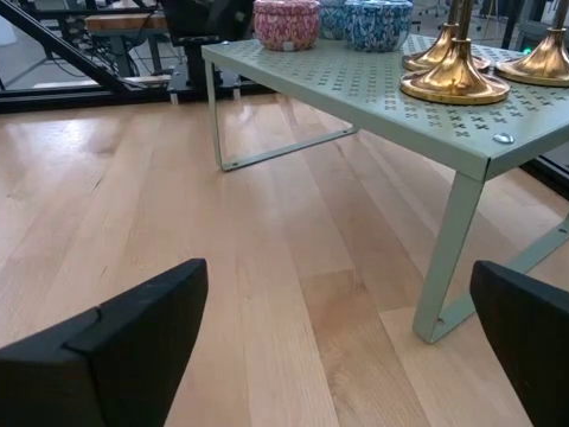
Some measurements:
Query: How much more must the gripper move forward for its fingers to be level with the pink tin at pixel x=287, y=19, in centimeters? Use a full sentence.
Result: For the fingertips to be even with the pink tin at pixel x=287, y=19, the arm must advance 29.3 cm.
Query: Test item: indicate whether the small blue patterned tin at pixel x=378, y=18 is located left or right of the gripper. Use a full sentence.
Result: Relative to my fingers, the small blue patterned tin at pixel x=378, y=18 is on my right.
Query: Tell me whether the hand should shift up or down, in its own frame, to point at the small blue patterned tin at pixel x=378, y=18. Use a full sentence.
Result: For pointing at the small blue patterned tin at pixel x=378, y=18, the required vertical shift in the gripper's frame is up.
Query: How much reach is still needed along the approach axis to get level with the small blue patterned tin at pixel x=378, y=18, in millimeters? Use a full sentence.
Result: Depth-wise, along the approach, the small blue patterned tin at pixel x=378, y=18 lies in front of the fingers by 289 mm.
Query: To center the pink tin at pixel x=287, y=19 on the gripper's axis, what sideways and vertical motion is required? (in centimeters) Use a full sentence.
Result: Aligning the claw with the pink tin at pixel x=287, y=19 in gripper coordinates takes 3.0 cm to the left and 9.8 cm up.
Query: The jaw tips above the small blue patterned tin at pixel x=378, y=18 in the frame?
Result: No.
